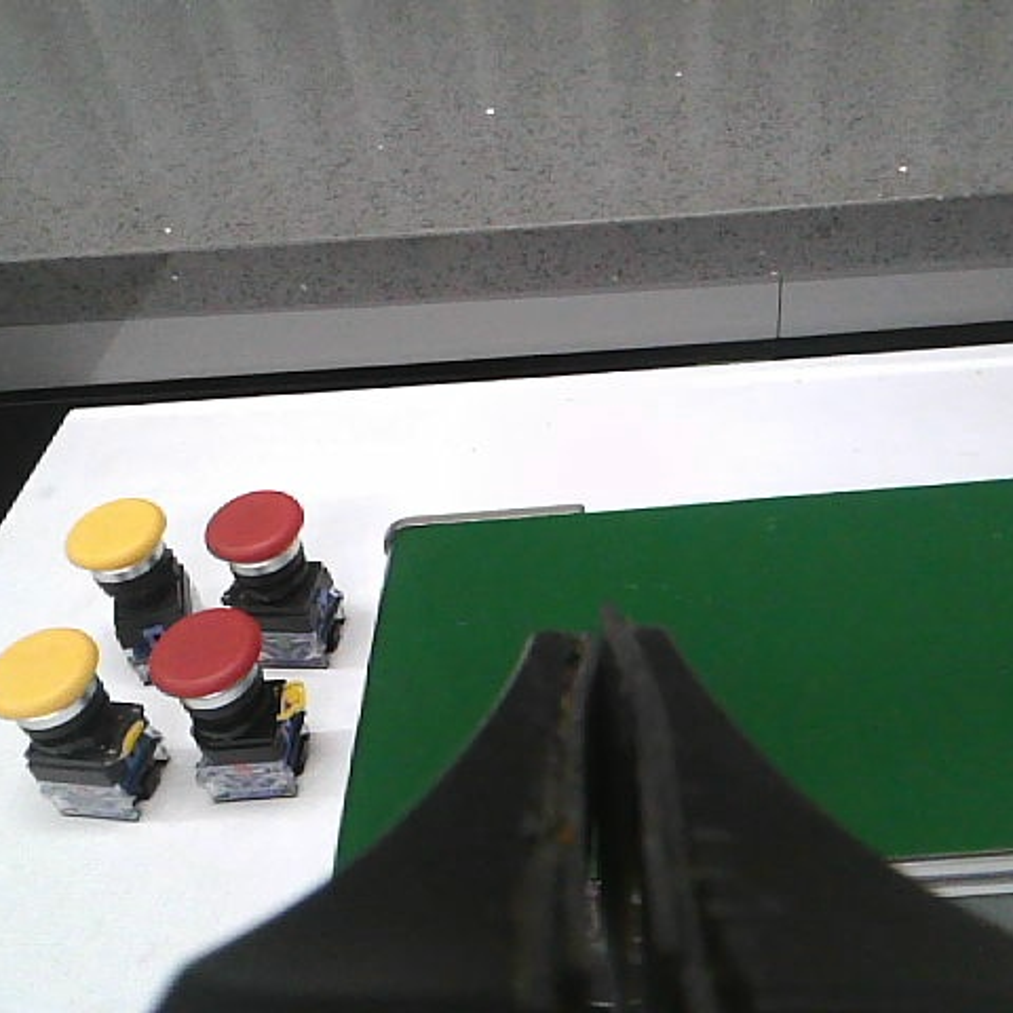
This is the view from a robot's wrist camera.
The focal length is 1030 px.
If a vertical line is drawn on the image halfway between the red button located at (x=256, y=526) and the yellow button located at (x=39, y=676), is the yellow button located at (x=39, y=676) to its left or right?
left
Does the right half of the photo contain more or less of the yellow button located at (x=39, y=676) than the left half?
less
